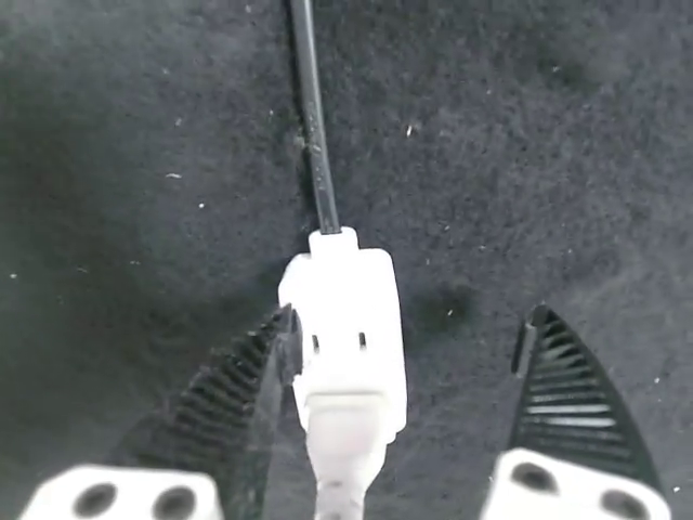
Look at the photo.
what depth is the point at (40,146) at
1. 11.7cm
2. 17.9cm
-> 1. 11.7cm
Work out how far the point at (463,224) is from the camera's viewpoint.
1. 23.9cm
2. 12.3cm
3. 6.3cm
-> 2. 12.3cm
Can you measure the point at (30,125) to the point at (463,224)?
1. 20.2cm
2. 10.6cm
-> 2. 10.6cm
Depth of the point at (629,170) from the viewer?
1. 62.6cm
2. 35.5cm
3. 20.2cm
4. 11.5cm
-> 4. 11.5cm
How far is the point at (672,238) from where the picture was taken?
1. 18.9cm
2. 12.2cm
-> 2. 12.2cm
How far from the point at (345,287) is the point at (40,146)?
1. 72.1cm
2. 8.0cm
3. 34.7cm
4. 16.7cm
-> 2. 8.0cm
How far away does the point at (345,287) sit from the point where this was shot?
1. 42.7cm
2. 80.4cm
3. 12.1cm
4. 22.7cm
-> 3. 12.1cm
what depth is the point at (295,161) at
1. 3.3cm
2. 7.7cm
3. 11.7cm
4. 5.1cm
-> 3. 11.7cm
